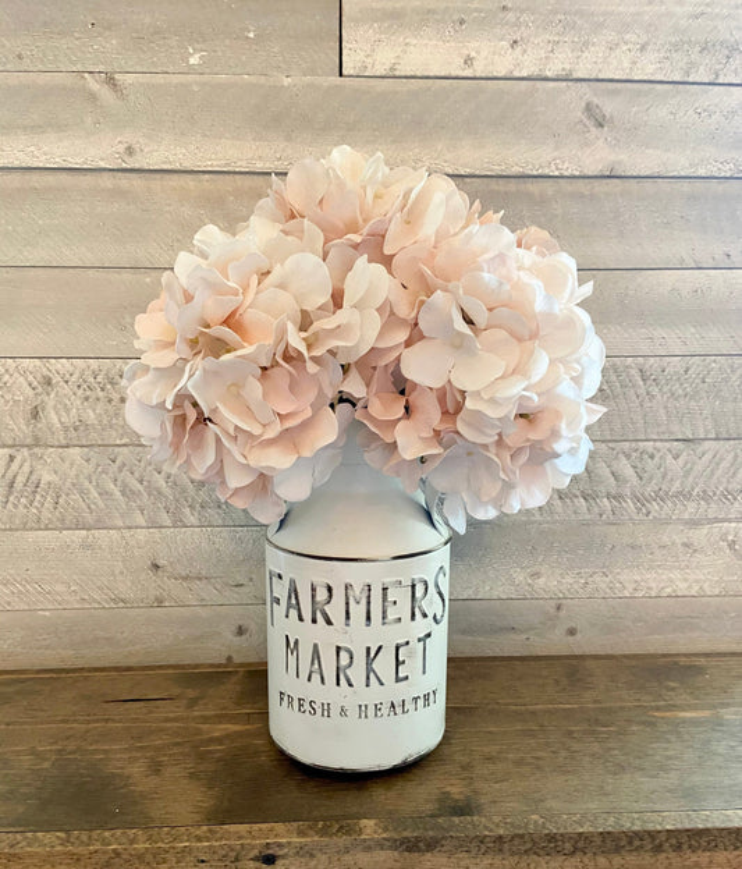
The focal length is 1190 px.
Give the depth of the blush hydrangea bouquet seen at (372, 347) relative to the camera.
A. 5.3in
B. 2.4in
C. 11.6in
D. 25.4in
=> D.
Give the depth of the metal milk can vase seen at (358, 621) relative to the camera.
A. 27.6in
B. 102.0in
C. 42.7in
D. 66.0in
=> A.
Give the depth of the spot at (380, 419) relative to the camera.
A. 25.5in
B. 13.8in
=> A.
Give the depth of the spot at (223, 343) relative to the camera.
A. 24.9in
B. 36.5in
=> A.
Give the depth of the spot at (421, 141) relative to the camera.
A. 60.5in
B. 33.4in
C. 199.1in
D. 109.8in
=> B.
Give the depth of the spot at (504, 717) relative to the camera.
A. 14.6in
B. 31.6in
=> B.
